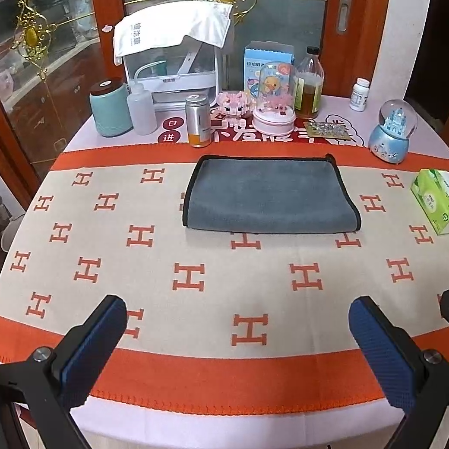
Please give distance of the grey towel at [271, 195] from the orange-and-cream H-pattern cloth at [194, 276]. In inches, please. Digits only.
Answer:
8
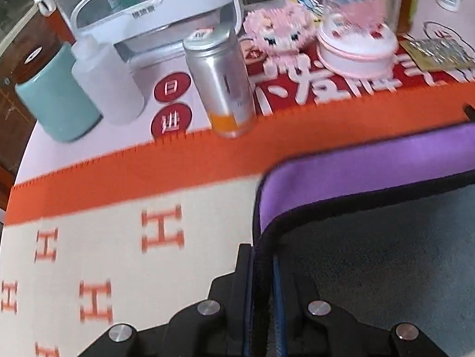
Please give distance of the white bottle at [107, 81] from the metal can at [222, 81]. In inches, please. Digits only.
Answer:
6
